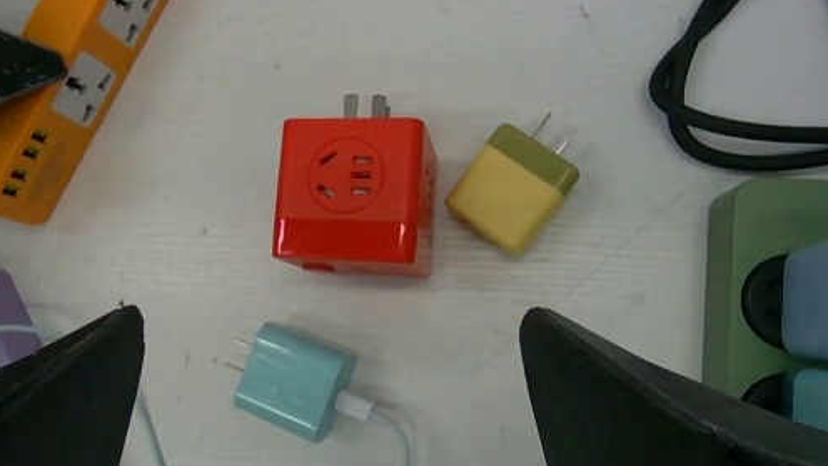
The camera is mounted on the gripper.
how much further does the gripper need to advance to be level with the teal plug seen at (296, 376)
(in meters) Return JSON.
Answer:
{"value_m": 0.058}
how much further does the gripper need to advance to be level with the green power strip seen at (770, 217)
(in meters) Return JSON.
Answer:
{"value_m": 0.086}
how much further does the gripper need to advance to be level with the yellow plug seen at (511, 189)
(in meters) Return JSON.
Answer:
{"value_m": 0.114}
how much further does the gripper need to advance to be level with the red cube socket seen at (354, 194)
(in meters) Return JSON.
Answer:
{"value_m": 0.100}
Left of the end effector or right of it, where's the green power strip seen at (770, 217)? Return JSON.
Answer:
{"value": "right"}
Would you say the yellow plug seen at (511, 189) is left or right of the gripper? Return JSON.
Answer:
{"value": "right"}
